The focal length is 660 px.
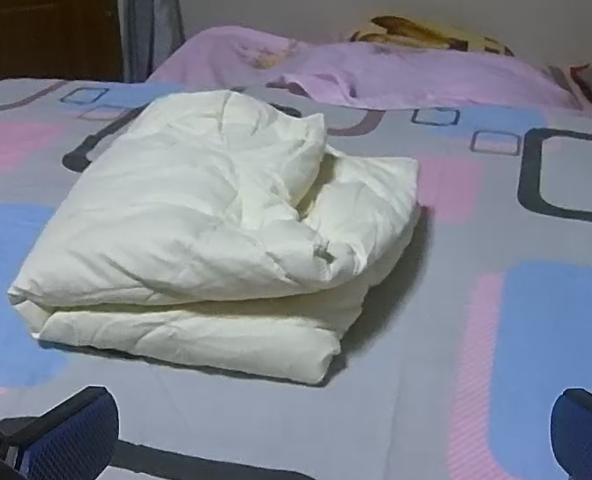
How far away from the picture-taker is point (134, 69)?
2.33 metres

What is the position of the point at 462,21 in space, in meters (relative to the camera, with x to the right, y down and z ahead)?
(0.575, -0.765, 2.168)

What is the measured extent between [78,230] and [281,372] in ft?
0.60

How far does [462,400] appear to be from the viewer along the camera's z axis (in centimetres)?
41.0

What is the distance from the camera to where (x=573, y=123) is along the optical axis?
2.750 ft

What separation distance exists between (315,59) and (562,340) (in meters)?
0.92

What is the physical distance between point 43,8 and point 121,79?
0.46m

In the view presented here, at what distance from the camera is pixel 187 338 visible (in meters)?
0.43

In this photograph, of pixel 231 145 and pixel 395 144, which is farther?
pixel 395 144

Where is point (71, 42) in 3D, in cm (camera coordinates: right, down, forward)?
(-90.4, -78.3, 245.9)

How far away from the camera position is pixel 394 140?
77.7 centimetres

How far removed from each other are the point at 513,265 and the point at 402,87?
64.6cm

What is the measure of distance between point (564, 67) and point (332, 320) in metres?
2.03

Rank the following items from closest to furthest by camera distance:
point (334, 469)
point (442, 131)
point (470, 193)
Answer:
point (334, 469), point (470, 193), point (442, 131)

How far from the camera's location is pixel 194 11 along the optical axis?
2.35 m

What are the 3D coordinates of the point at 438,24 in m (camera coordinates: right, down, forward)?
(0.491, -0.755, 2.182)

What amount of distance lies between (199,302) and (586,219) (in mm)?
388

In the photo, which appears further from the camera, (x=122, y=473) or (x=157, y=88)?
(x=157, y=88)

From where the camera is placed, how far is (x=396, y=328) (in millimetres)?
477

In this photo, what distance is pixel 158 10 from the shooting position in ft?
7.35

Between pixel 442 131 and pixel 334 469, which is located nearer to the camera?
pixel 334 469

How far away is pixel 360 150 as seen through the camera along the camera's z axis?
0.76m

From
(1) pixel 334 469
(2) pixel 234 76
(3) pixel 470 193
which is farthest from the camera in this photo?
(2) pixel 234 76
